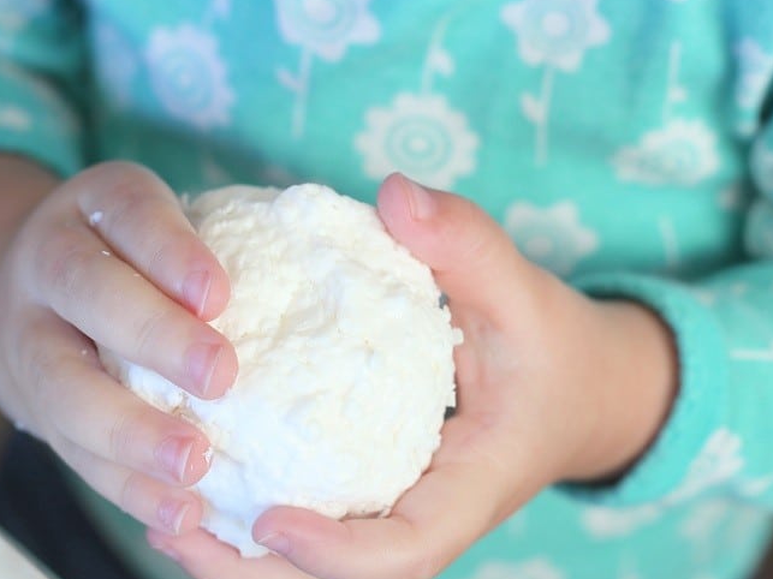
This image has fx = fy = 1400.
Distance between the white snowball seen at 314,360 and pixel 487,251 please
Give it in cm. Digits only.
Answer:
4.2
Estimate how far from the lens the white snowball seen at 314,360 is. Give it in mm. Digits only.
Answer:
270
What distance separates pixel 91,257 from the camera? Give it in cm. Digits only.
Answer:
27.6
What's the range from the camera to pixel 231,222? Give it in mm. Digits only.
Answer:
283
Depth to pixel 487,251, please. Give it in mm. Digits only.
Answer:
280
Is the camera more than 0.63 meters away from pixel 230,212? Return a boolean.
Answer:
false
